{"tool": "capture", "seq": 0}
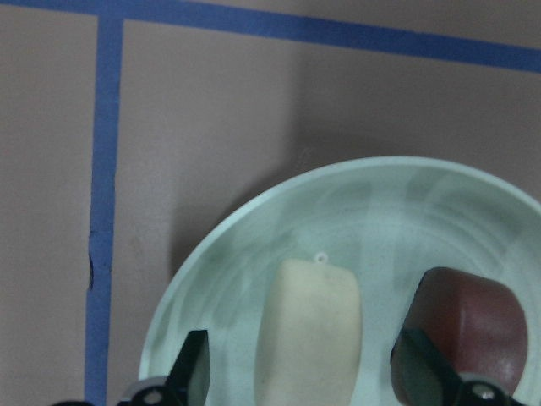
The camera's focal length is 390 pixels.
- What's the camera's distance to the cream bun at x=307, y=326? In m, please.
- Approx. 0.141 m.
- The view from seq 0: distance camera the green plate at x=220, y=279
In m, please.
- Approx. 0.165 m.
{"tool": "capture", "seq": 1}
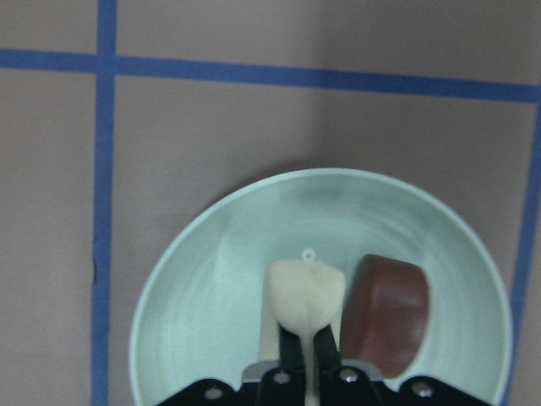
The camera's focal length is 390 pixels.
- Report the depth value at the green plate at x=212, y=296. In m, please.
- Approx. 0.216 m.
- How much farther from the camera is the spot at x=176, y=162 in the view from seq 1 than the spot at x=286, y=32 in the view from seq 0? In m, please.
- 0.052 m.
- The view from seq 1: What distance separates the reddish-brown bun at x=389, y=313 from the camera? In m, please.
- Approx. 0.184 m.
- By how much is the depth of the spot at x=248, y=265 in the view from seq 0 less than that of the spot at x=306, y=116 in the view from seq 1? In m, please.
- 0.045 m.
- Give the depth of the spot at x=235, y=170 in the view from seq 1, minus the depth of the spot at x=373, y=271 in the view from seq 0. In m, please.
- 0.038 m.
